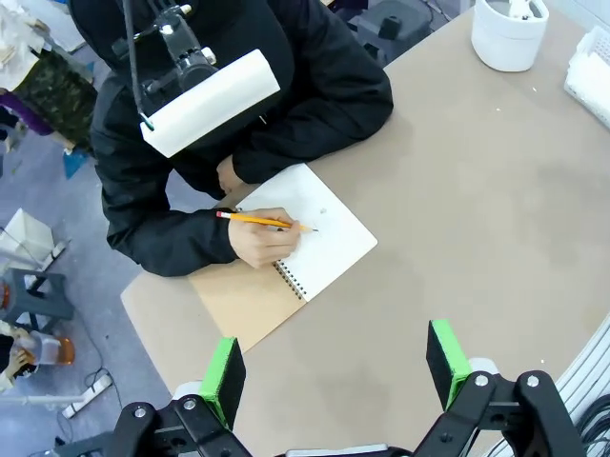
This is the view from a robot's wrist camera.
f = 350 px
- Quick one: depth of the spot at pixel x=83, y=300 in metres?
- Approx. 1.665 m.
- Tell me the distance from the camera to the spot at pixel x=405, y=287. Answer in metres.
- Approx. 0.481 m.
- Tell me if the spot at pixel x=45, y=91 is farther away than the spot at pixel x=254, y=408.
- Yes.
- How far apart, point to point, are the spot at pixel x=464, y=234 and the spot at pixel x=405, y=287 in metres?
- Approx. 0.121 m.
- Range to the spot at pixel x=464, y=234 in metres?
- Approx. 0.480 m.
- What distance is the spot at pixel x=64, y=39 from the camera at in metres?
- Approx. 2.422 m.
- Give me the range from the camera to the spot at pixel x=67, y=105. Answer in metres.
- Approx. 1.344 m.
